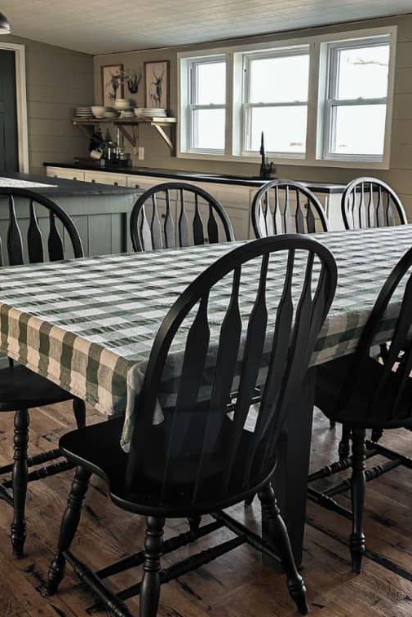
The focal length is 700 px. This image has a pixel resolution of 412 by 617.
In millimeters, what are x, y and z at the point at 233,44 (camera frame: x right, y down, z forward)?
(221, -2115, 5542)

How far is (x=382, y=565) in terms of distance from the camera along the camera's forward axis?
1.96 metres

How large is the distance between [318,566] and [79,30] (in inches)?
215

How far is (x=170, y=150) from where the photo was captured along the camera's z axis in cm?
640

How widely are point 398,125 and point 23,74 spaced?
156 inches

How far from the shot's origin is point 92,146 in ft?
22.7

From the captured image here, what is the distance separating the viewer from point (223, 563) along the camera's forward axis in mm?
1988

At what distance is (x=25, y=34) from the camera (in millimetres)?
6553

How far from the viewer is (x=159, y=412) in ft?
4.47

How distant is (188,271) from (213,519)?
755 millimetres

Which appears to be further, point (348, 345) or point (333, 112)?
point (333, 112)

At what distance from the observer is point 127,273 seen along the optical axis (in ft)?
6.86

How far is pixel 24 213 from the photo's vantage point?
347 cm

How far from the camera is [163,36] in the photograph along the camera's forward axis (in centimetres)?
582

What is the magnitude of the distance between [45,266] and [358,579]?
1.27 meters

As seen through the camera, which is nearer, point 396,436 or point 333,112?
point 396,436

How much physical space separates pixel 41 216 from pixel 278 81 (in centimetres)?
266

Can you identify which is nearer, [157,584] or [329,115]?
[157,584]

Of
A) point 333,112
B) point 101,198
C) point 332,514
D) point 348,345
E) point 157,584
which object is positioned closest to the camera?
point 157,584

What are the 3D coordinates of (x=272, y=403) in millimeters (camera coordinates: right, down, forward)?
(141, 198, 1483)

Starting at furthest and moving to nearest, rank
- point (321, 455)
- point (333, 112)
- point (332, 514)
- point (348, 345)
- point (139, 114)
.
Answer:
point (139, 114) > point (333, 112) > point (321, 455) > point (332, 514) > point (348, 345)

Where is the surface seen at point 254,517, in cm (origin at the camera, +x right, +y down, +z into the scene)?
(15, 64, 220)

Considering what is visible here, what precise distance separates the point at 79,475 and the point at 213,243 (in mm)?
1307
